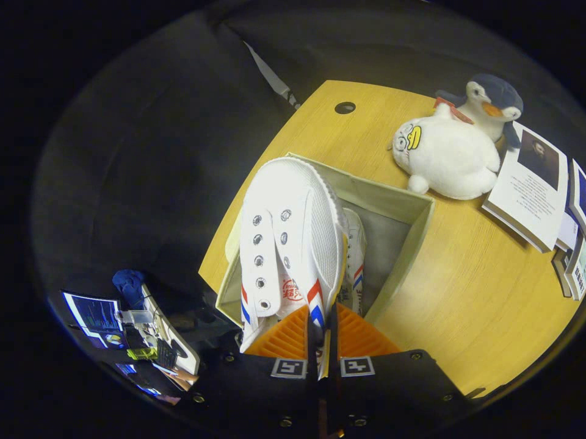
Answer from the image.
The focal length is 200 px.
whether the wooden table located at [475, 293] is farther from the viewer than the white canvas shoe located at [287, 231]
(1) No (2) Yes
(2) Yes
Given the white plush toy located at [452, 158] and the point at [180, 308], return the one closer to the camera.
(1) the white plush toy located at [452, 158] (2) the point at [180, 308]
(1) the white plush toy located at [452, 158]
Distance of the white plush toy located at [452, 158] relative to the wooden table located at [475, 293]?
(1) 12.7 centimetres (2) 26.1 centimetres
(2) 26.1 centimetres
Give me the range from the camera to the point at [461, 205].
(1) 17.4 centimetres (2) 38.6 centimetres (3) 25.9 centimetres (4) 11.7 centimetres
(3) 25.9 centimetres
